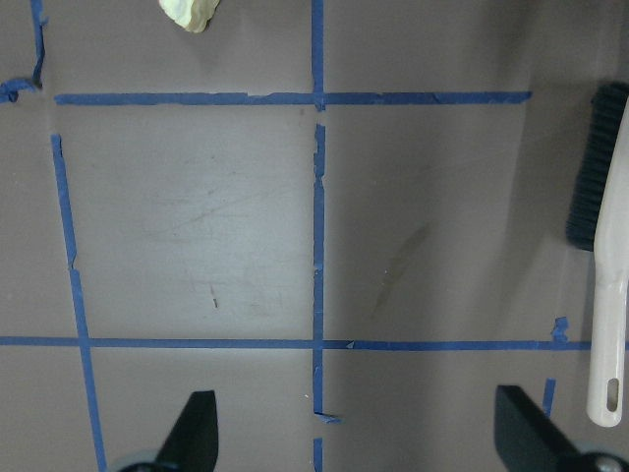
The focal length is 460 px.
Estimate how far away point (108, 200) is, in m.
0.426
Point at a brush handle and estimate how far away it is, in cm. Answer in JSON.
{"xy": [605, 358], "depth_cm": 37.0}
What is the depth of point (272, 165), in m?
0.415
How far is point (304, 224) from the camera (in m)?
0.429
